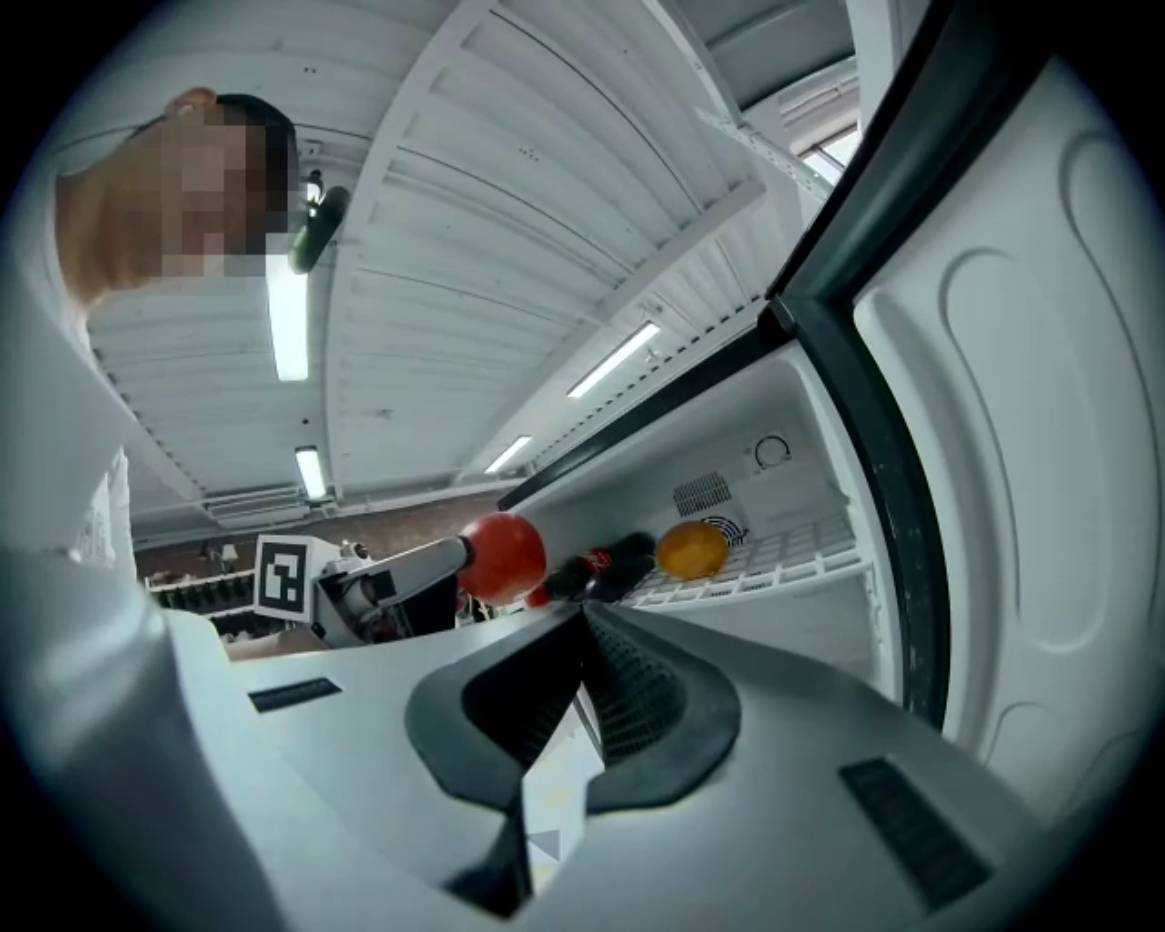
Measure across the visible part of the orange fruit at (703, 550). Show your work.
Real size ≈ 7.8 cm
Edge pixels: (656, 550), (729, 550)
Size in the image = 729 − 656 = 73 px
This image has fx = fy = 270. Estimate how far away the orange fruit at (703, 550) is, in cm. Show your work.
Distance from the camera = focal length × real size ÷ size in the image = 270 × 7.8 ÷ 73 = 28.8 cm
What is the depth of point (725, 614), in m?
0.380
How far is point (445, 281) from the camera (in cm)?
146.0
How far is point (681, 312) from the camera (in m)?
2.670
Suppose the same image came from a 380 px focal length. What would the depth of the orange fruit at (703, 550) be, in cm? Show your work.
Distance from the camera = focal length × real size ÷ size in the image = 380 × 7.8 ÷ 73 = 40.6 cm
